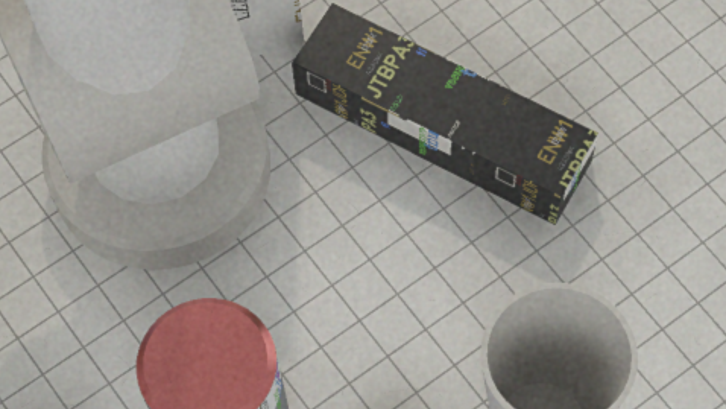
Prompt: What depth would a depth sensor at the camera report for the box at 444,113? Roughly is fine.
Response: 91 cm

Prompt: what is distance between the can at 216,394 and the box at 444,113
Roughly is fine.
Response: 24 cm

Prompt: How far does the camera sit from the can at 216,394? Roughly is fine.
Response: 75 cm

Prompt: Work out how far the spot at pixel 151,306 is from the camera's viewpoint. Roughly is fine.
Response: 90 cm

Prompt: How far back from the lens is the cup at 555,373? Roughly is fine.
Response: 86 cm

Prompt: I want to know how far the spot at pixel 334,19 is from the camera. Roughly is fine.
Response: 93 cm

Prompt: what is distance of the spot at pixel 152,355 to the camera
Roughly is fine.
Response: 76 cm

